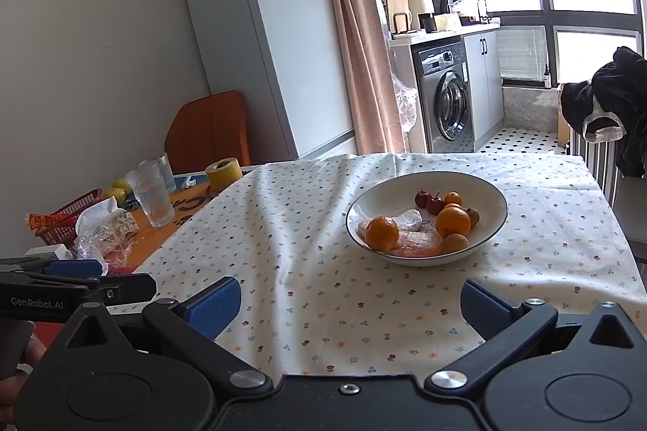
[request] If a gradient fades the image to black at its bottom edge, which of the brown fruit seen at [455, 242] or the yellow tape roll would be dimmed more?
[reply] the brown fruit
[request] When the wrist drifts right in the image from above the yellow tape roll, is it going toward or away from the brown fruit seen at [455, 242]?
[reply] toward
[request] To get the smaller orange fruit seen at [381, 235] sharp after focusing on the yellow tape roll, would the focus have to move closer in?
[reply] yes
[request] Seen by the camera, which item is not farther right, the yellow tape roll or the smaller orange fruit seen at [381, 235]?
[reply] the yellow tape roll
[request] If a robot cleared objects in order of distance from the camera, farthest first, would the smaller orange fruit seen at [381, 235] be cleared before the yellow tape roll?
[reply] no
